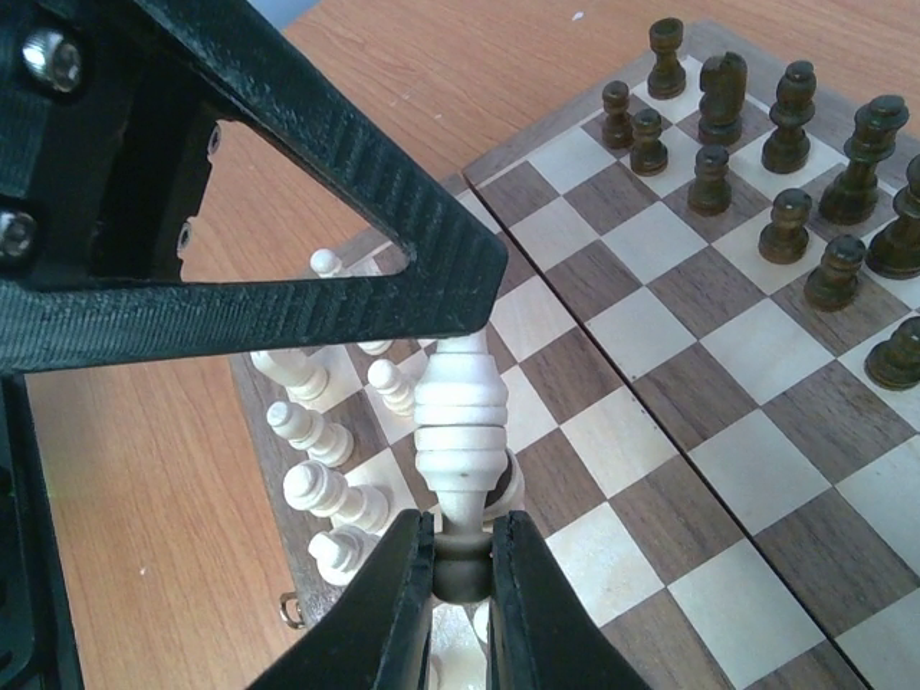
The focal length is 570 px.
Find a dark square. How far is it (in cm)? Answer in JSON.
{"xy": [835, 420], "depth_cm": 17.4}
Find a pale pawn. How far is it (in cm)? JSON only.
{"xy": [327, 442], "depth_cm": 21.5}
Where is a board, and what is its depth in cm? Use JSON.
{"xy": [752, 380], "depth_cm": 18.8}
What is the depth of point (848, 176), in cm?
19.0
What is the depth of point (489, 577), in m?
0.085
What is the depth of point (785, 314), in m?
0.195
